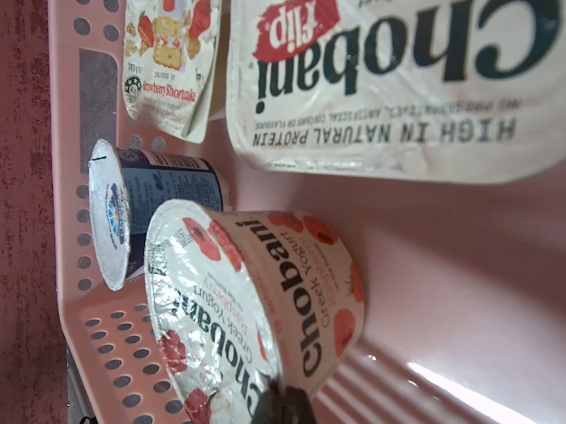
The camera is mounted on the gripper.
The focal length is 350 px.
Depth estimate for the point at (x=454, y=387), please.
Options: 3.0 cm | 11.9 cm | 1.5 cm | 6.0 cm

11.9 cm

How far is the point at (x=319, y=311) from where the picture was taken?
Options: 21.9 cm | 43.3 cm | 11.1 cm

11.1 cm

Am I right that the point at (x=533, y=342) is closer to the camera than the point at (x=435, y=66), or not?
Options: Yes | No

No

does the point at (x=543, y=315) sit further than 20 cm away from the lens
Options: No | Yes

No

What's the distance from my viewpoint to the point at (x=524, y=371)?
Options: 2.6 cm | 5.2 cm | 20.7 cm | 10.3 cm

10.3 cm

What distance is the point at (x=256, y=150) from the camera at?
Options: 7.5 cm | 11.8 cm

11.8 cm

